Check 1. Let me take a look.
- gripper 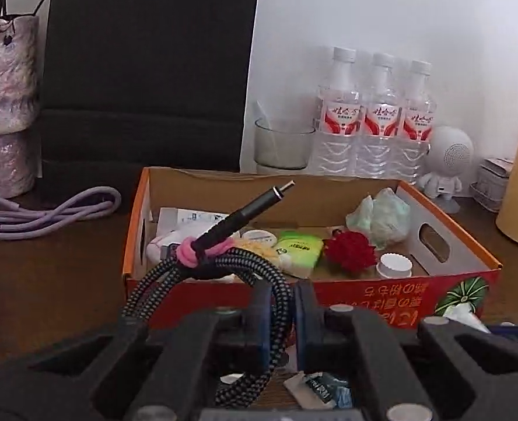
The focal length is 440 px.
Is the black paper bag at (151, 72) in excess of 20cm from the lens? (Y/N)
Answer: Y
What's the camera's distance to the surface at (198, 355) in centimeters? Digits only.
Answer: 8.0
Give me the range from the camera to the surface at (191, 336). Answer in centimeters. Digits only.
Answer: 8.8
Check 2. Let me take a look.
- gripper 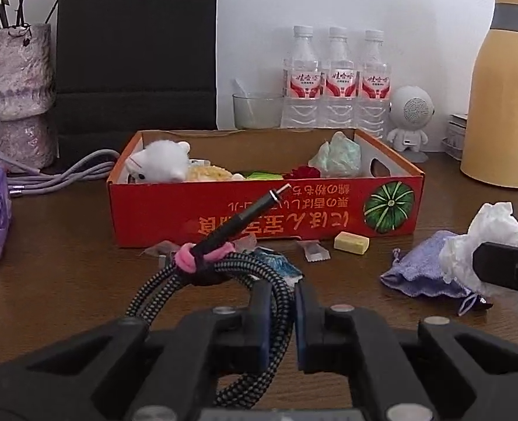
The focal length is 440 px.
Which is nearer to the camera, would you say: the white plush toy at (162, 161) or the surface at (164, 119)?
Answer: white plush toy at (162, 161)
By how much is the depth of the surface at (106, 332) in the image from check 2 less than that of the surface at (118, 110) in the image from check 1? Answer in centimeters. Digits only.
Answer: 40.0
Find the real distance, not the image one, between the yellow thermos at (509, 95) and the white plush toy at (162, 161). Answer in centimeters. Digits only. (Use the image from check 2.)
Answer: 51.0
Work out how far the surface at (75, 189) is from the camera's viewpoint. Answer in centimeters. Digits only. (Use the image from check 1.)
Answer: 51.4
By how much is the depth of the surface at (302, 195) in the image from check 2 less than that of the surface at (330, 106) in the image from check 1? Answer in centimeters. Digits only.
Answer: 16.2
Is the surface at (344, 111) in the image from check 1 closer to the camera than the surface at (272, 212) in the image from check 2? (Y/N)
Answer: N
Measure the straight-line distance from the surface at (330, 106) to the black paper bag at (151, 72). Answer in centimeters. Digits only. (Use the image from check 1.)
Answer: 24.9
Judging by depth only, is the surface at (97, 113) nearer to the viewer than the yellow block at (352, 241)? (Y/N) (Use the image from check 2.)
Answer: N
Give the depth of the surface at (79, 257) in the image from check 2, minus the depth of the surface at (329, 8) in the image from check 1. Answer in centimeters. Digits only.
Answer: -16.6
